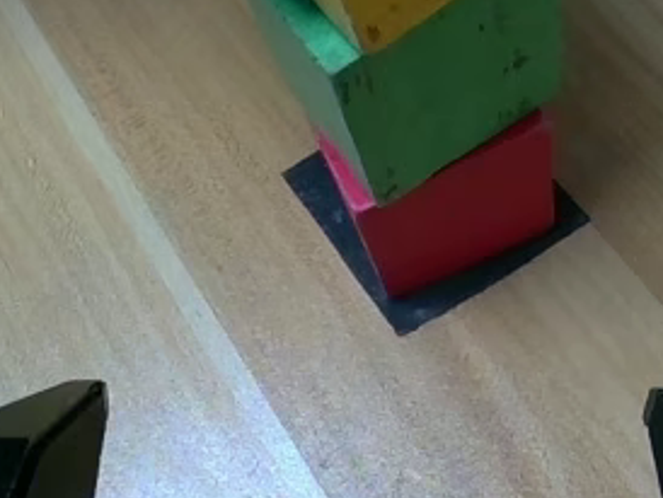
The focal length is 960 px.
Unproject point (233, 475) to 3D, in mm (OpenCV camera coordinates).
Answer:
(-21, 49, 201)

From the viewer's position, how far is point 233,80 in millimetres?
253

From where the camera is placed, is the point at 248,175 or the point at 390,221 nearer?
the point at 390,221

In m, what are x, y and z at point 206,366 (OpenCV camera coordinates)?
(-0.028, 0.027, 0.215)

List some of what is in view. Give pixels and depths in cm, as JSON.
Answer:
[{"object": "black square", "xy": [400, 305], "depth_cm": 21.1}]

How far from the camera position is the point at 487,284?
0.686ft

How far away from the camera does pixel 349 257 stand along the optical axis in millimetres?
220

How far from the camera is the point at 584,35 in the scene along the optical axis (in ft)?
0.774

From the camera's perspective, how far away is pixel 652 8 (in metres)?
0.235

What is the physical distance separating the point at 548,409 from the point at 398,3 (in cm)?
9.5

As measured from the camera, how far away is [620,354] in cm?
19.6

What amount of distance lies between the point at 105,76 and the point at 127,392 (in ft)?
0.308

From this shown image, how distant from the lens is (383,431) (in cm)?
19.9

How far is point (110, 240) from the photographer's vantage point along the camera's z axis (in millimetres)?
238

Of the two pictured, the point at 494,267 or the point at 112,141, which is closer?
the point at 494,267

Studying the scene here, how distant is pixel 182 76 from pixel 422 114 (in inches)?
4.35

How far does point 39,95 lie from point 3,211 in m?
0.036

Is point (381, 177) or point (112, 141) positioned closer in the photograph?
point (381, 177)
